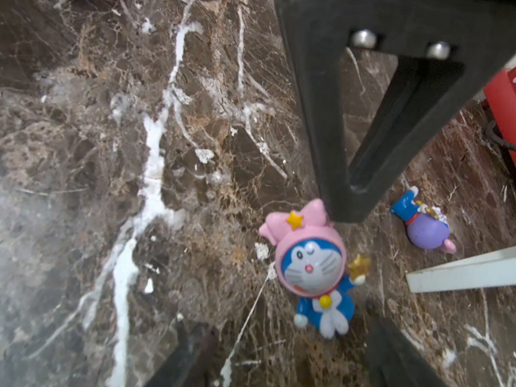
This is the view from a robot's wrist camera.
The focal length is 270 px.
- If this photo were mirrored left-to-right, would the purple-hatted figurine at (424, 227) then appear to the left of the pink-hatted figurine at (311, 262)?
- Yes
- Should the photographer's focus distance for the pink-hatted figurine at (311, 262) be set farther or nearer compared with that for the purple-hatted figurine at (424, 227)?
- Nearer
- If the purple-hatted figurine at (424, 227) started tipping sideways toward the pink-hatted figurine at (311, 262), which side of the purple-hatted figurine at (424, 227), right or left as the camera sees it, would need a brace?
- Left
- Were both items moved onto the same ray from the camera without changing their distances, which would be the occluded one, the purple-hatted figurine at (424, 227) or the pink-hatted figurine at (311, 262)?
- The purple-hatted figurine
